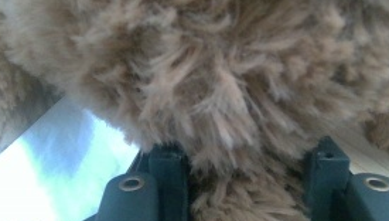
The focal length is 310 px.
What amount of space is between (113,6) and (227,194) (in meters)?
0.054

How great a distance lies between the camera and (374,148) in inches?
5.26

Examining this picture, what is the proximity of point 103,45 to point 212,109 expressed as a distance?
30 mm

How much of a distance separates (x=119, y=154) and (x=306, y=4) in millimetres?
97

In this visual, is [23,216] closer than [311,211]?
No

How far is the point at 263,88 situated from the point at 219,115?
0.46 inches

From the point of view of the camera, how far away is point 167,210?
0.079 m

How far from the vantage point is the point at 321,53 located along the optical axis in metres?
0.065

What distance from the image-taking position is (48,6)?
3.02 inches

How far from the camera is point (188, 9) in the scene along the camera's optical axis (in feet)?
0.219

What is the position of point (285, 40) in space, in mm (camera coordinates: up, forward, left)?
(15, 65, -19)

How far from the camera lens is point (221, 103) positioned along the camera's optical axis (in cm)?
7.0

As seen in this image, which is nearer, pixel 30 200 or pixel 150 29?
pixel 150 29

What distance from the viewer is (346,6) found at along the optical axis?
0.063m

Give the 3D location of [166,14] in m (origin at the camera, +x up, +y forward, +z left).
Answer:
(0.021, 0.067, 0.006)

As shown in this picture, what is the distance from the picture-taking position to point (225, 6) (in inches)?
2.57

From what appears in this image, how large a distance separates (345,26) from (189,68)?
0.113ft

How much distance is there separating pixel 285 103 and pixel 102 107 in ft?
0.149

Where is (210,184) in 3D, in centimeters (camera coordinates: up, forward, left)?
(-2.0, 8.2, -0.4)

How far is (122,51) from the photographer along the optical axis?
0.073 meters

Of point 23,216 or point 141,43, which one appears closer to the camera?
point 141,43
